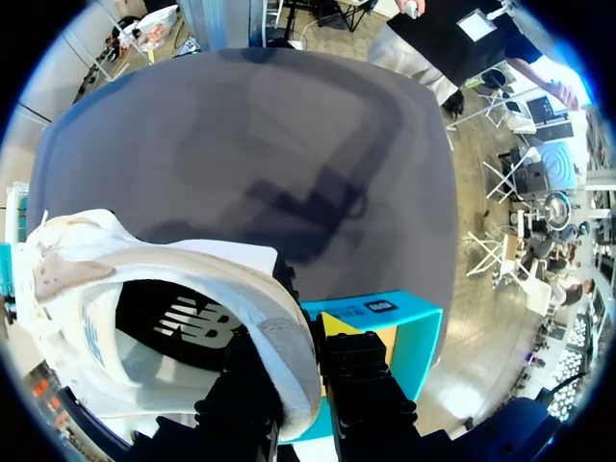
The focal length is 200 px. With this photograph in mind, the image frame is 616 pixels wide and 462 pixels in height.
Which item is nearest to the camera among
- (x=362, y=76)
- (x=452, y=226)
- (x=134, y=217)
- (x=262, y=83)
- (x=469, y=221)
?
(x=134, y=217)

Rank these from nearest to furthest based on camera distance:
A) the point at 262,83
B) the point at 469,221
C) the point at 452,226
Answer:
1. the point at 262,83
2. the point at 452,226
3. the point at 469,221

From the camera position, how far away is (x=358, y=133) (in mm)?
415

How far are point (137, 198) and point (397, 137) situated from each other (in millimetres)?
629

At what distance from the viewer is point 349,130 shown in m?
0.410

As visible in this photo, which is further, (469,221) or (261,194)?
(469,221)

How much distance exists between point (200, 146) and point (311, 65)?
0.343 meters

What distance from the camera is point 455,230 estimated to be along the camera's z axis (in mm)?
489

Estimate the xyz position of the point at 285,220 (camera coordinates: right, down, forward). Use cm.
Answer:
(-4.0, -2.8, 38.8)

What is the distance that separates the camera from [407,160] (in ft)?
1.460

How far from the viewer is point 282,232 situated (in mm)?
387

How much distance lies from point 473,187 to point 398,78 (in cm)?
181.2

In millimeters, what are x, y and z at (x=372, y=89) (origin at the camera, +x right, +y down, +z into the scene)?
(176, -390, 422)

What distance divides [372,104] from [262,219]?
0.401 m

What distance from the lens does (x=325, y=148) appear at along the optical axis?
15.75 inches

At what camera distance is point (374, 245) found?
1.407 feet

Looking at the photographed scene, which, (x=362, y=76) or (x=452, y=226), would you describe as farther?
(x=452, y=226)

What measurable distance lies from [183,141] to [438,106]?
76.2 cm

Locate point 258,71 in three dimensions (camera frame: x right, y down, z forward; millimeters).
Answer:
(-114, -394, 361)

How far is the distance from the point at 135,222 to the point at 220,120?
0.285m

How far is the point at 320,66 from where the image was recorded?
392 mm

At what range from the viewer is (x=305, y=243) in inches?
15.64

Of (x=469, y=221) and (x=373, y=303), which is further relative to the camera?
(x=469, y=221)
